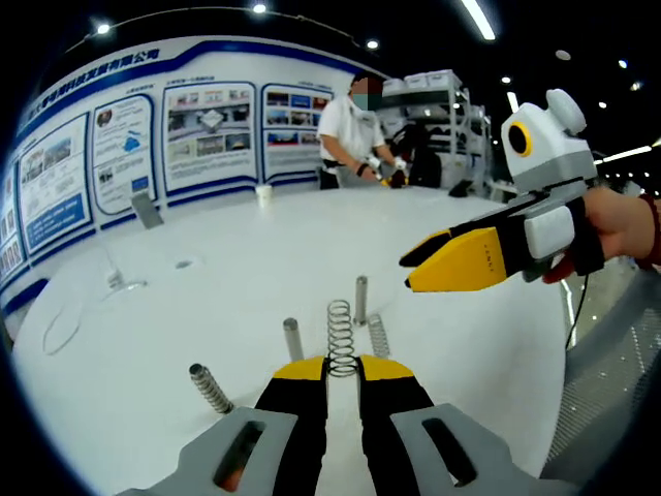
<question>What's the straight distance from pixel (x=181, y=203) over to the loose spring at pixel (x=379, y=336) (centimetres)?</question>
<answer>212.7</answer>
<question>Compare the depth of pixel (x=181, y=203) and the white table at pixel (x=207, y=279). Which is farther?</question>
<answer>pixel (x=181, y=203)</answer>
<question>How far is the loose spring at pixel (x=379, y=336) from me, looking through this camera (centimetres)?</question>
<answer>21.6</answer>
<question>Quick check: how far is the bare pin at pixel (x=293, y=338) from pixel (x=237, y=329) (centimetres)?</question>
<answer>11.0</answer>
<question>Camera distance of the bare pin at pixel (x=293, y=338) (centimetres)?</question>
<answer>16.0</answer>
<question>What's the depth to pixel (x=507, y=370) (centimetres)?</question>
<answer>14.7</answer>
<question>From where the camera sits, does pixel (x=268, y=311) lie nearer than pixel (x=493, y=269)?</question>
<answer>nope</answer>
